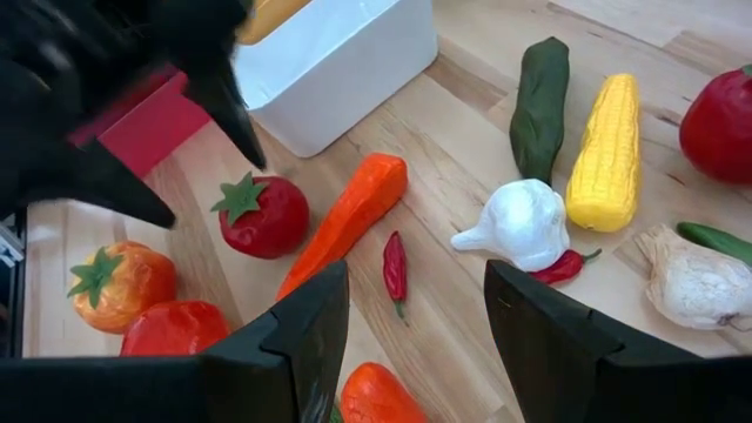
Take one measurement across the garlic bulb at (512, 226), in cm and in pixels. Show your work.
Real size ≈ 5.1 cm
Edges: (486, 202), (551, 263)
Apparent size = √((551 - 486)² + (263 - 202)²) = 89 px
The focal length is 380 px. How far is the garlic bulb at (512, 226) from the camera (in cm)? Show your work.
Distance from the camera = focal length × real size / apparent size = 380 × 5.1 / 89 = 21.8 cm
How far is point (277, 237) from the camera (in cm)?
29.3
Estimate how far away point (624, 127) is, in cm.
23.9
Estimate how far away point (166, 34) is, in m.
0.176
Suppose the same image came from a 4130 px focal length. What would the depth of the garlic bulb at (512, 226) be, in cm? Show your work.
Distance from the camera = focal length × real size / apparent size = 4130 × 5.1 / 89 = 236.7 cm
